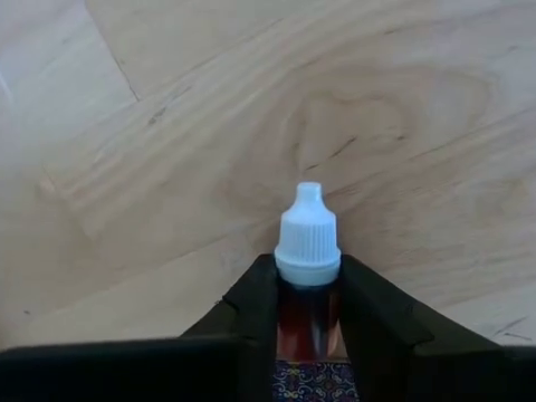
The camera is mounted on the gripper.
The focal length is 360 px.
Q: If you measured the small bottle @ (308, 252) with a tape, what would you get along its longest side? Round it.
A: about 5 centimetres
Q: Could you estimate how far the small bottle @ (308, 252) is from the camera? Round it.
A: about 9 centimetres
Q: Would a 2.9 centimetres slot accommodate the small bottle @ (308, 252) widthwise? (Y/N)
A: Y
